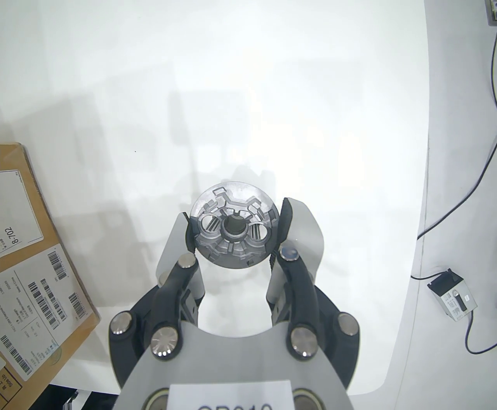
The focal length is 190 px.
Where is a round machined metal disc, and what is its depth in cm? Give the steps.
Position in the image: (233, 218)
Opposite edges: (228, 267), (238, 182)
Apparent span = √((238 - 228)² + (267 - 182)²) = 86 px
Actual span ≈ 5.5 cm
Distance from the camera = focal length × actual span / apparent span = 190 × 5.5 / 86 = 12.2 cm
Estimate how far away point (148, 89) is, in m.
0.155
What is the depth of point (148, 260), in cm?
20.7
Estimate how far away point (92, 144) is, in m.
0.172
